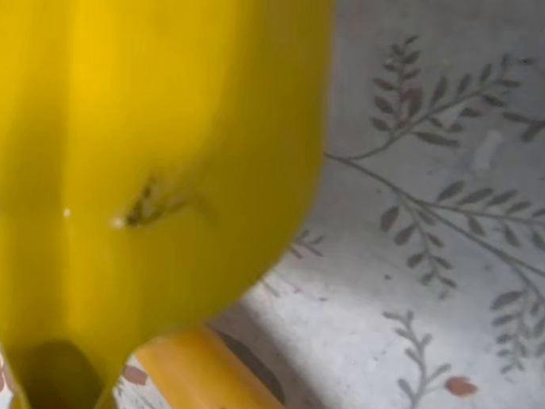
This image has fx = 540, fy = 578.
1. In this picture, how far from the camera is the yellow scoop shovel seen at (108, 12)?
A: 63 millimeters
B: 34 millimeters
A
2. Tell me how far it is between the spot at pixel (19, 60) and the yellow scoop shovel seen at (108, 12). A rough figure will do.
13 millimeters
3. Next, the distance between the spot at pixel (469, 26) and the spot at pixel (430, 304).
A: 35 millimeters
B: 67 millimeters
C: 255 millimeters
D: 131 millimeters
B
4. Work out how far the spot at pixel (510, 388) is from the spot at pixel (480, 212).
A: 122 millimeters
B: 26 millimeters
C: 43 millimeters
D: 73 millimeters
C
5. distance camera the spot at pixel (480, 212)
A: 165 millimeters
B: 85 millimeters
A
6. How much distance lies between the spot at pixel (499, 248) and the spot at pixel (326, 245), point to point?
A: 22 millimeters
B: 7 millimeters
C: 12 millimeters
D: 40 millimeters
D
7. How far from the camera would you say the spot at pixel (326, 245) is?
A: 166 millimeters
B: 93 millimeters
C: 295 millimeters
A
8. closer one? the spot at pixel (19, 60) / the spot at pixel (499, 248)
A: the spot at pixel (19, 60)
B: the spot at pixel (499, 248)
A
